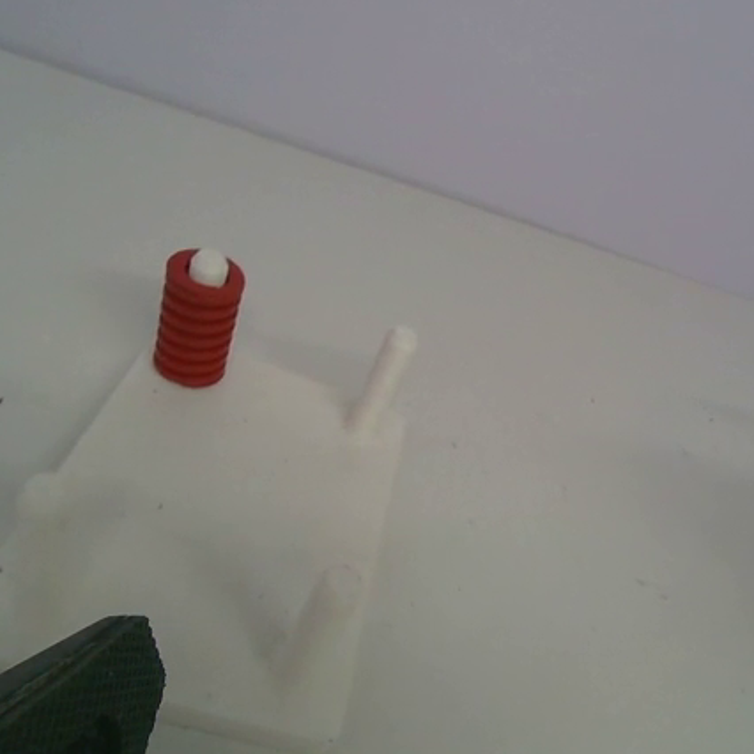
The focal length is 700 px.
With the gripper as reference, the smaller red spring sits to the left.
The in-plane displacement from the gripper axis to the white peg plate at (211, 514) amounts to 100 millimeters to the left and 75 millimeters down.
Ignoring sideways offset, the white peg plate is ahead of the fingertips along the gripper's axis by 150 millimeters.
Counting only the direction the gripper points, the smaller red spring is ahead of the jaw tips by 189 millimeters.
